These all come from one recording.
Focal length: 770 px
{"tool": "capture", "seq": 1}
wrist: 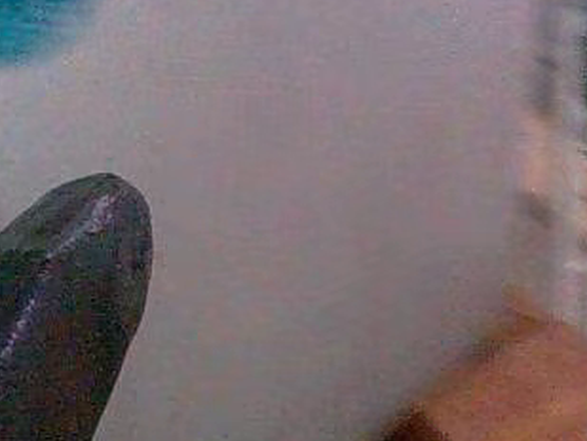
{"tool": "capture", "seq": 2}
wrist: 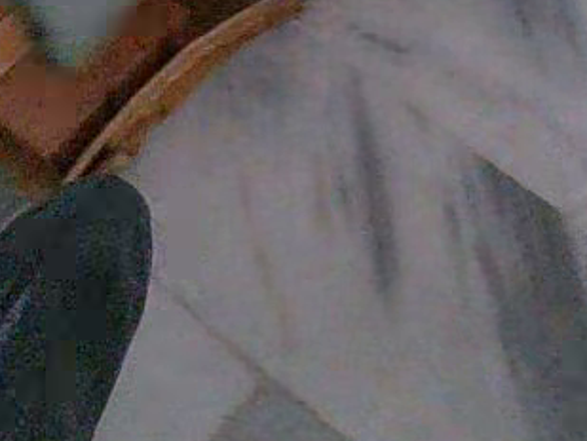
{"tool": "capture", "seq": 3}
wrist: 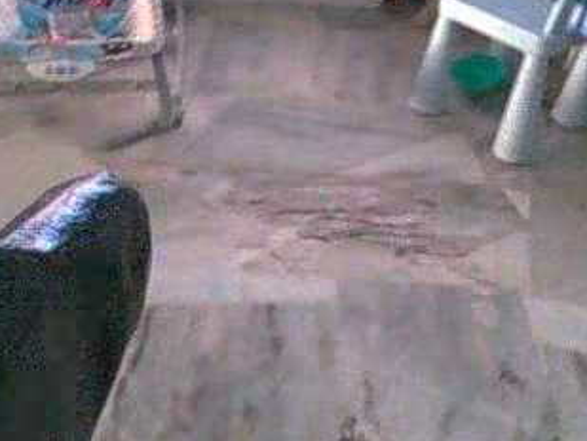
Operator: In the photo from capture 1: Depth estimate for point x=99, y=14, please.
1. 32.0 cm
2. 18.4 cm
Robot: 1
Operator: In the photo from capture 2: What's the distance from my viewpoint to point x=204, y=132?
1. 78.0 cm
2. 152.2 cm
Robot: 1
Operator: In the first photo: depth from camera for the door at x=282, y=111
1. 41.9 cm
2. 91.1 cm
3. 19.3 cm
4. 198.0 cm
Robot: 1
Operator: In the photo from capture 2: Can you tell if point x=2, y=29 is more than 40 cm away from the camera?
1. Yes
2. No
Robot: 1
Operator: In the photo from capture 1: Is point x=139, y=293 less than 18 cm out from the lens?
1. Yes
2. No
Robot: 1
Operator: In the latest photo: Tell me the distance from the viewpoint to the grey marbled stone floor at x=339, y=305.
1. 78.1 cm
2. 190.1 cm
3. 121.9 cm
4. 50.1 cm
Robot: 3
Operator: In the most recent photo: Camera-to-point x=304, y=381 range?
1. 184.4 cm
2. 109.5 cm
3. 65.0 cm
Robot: 2
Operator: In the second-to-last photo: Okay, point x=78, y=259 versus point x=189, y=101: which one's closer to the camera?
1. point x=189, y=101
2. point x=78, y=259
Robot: 2
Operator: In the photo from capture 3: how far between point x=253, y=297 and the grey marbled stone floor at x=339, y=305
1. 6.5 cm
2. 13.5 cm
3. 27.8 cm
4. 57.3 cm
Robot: 2
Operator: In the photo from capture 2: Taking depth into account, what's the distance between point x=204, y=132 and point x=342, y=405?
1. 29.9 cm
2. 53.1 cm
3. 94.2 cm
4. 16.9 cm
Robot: 1
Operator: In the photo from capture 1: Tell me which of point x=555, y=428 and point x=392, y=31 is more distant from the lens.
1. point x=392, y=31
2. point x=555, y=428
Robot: 2
